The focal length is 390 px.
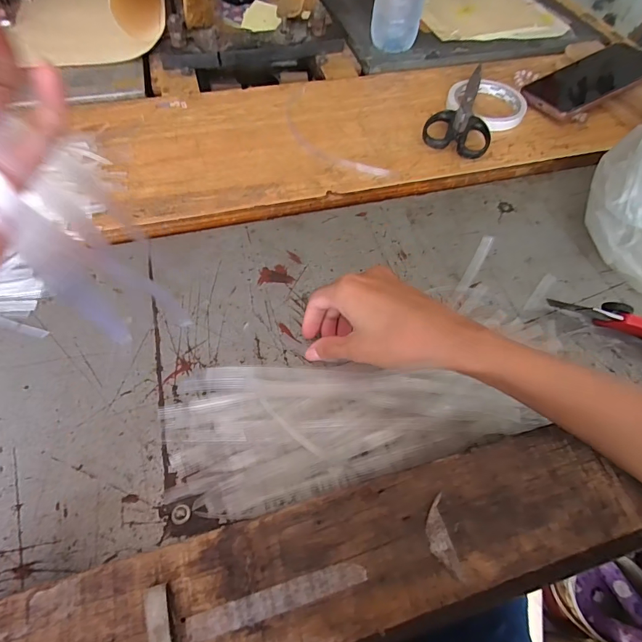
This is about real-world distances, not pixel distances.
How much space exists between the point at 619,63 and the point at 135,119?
0.612m

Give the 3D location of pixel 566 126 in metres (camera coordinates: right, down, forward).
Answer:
(0.300, -0.237, 0.479)

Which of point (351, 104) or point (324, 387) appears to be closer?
point (324, 387)

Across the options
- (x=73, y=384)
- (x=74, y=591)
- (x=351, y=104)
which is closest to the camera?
(x=74, y=591)

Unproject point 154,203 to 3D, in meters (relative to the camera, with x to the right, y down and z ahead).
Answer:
(-0.163, -0.116, 0.386)

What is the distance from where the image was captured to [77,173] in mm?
390

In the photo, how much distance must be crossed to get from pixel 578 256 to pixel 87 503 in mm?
468

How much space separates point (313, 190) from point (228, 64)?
27.3 cm

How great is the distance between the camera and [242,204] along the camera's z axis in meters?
0.390

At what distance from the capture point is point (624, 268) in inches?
13.71

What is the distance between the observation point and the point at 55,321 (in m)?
0.326

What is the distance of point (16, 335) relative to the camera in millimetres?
315

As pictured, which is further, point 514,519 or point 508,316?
point 508,316

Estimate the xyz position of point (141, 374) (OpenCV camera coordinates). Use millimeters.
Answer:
(-140, 42, 305)

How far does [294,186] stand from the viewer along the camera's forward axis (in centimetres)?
40.6

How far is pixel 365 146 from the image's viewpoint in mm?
447

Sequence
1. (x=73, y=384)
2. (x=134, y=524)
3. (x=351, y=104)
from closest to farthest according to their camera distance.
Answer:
(x=134, y=524), (x=73, y=384), (x=351, y=104)

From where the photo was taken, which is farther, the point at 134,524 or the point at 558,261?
the point at 558,261

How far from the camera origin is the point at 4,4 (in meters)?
0.571

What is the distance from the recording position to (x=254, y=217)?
1.306ft

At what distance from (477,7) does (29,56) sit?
65.9 centimetres

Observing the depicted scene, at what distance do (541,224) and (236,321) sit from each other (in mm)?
331

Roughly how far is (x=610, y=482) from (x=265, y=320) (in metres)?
0.259
